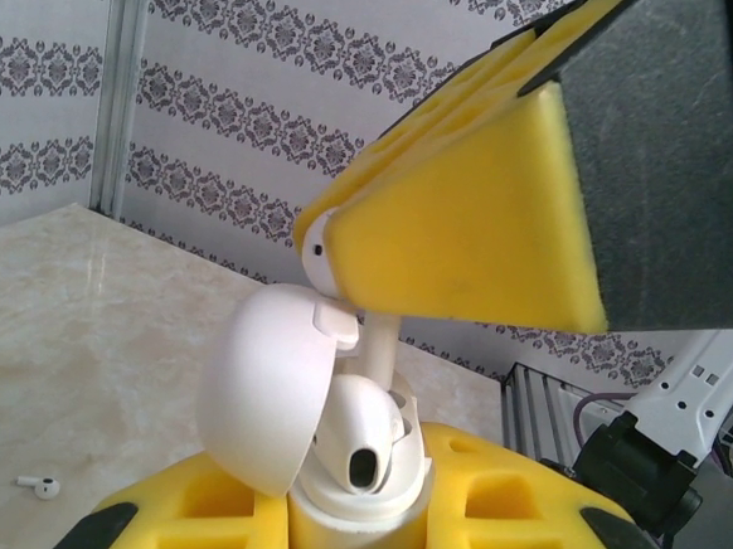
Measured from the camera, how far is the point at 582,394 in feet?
2.485

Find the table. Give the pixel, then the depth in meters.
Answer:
[85, 343], 0.506 meters

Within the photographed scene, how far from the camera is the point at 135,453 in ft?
1.345

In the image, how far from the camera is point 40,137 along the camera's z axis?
668 millimetres

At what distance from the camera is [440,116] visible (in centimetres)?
9.2

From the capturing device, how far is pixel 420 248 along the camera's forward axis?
0.237 feet

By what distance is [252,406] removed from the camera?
60mm

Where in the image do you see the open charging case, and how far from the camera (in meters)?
(267, 387), 0.061 meters

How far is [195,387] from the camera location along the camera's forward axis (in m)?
0.503

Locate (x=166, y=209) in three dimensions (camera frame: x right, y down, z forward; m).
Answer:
(-0.336, -0.109, 0.821)

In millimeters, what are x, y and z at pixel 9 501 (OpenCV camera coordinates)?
(-253, 161, 342)

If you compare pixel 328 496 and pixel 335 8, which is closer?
pixel 328 496

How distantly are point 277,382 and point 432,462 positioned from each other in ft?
0.088

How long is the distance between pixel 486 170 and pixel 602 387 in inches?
31.22

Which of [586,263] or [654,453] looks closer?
[586,263]

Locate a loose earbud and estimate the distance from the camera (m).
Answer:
[44,484], 0.351 m

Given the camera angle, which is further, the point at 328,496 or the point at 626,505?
the point at 626,505

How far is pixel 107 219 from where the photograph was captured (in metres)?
0.755

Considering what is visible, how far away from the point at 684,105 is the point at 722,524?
71.1cm

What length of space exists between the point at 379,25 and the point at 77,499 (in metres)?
0.623
